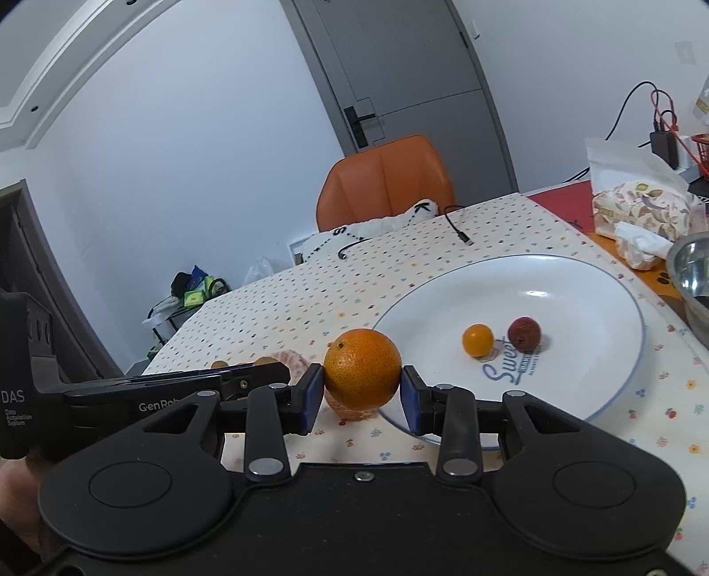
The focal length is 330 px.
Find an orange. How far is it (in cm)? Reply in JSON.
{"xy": [363, 363], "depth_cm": 12.7}
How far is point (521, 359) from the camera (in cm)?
22.4
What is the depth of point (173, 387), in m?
0.129
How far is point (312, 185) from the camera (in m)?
1.789
